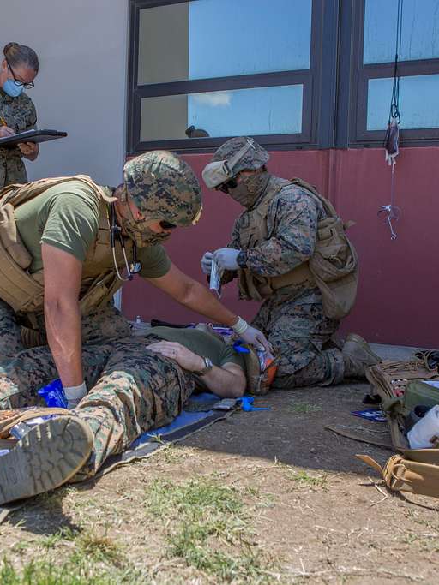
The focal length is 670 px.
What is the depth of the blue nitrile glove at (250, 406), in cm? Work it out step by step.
Endpoints: (239, 407), (267, 407)
True span ≈ 15.0 cm
Span in the image = 267 - 239 = 28 px
Distance from the camera = focal length × true span / span in the image = 670 × 15.0 / 28 = 358.9 cm
